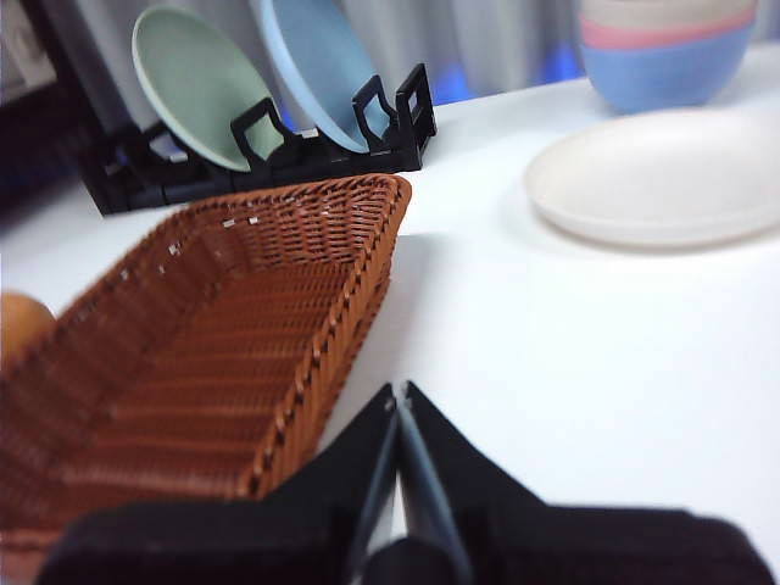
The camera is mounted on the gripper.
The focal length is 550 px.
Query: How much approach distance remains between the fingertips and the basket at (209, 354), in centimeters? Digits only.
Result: 21.3
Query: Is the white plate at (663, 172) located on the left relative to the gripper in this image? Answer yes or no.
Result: no
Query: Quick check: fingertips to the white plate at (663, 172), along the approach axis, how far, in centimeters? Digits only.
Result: 32.4
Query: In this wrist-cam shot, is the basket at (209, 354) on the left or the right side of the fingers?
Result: left
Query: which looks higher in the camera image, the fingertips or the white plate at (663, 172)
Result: the white plate at (663, 172)
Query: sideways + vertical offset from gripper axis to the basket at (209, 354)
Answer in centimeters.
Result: 12.7 left, then 10.0 down
